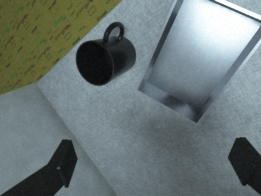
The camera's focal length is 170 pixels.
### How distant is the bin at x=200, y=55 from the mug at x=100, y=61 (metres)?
around 0.229 metres

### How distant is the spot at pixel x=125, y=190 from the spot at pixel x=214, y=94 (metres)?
around 0.491 metres

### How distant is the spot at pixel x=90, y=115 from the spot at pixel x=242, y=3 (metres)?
around 0.467 metres

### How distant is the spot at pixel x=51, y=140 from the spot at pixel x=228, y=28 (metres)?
around 0.591 metres

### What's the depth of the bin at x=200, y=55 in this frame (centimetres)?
around 34.5 centimetres

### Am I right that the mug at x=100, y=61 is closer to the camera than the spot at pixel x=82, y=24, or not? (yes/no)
yes

